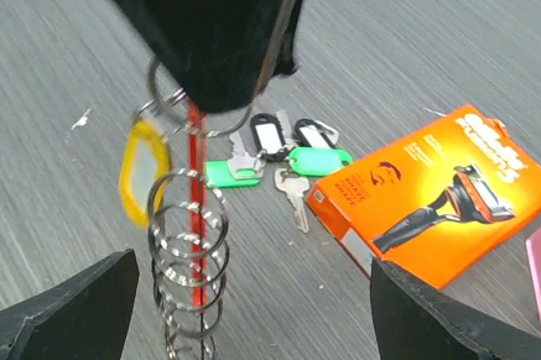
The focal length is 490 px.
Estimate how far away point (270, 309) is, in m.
0.282
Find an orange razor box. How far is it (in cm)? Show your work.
Position in the image: (426, 204)
Edge pixels: (394, 142), (481, 256)
Apparent span = sqrt((481 - 394)**2 + (256 - 142)**2) = 143 px
Actual span ~ 9.8 cm
Depth = focal length * actual span / apparent span = 490 * 9.8 / 143 = 33.6 cm
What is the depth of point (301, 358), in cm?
26.9
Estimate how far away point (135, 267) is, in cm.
15.7
